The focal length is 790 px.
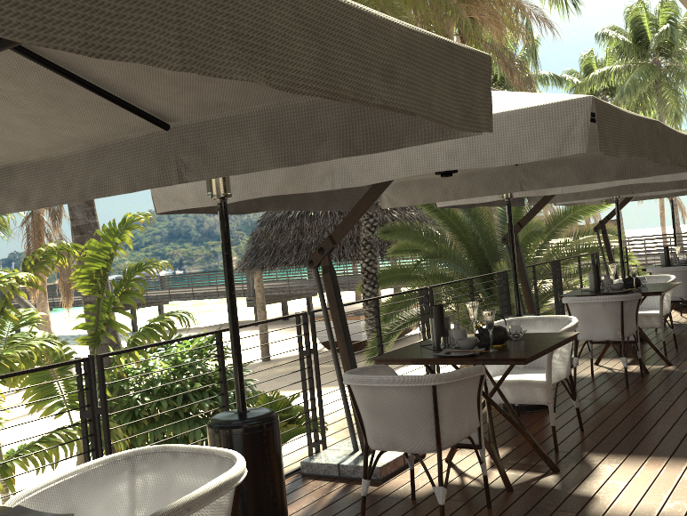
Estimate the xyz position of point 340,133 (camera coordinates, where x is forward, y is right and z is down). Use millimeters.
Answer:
(2388, -8, -379)

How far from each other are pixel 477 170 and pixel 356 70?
4.36 meters

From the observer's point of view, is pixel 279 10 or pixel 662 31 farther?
pixel 662 31

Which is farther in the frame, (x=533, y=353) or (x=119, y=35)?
(x=533, y=353)

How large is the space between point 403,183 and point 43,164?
11.1ft

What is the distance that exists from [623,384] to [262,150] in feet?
16.8

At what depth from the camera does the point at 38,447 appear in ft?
27.4

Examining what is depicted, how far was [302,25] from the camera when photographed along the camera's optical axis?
1377 millimetres

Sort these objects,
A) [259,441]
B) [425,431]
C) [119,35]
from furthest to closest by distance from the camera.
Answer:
[425,431], [259,441], [119,35]

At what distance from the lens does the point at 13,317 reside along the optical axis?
10273mm

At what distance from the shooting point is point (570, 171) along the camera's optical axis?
5.38m

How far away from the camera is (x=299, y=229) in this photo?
76.7 ft

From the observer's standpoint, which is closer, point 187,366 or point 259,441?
point 259,441

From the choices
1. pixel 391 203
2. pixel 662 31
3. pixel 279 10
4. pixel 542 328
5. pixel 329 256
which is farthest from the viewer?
pixel 662 31

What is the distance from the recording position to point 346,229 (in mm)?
4974

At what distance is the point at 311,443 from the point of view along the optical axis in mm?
5157

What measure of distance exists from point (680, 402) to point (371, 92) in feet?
16.9

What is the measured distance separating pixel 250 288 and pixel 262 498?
36.0 meters

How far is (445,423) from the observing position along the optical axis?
3.67m

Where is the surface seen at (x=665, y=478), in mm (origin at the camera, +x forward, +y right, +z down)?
(4197, 1724, 1178)

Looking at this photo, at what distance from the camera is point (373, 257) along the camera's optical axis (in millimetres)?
14387

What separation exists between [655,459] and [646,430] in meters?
0.68

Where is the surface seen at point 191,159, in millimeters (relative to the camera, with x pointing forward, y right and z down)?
(2725, -523, -339)
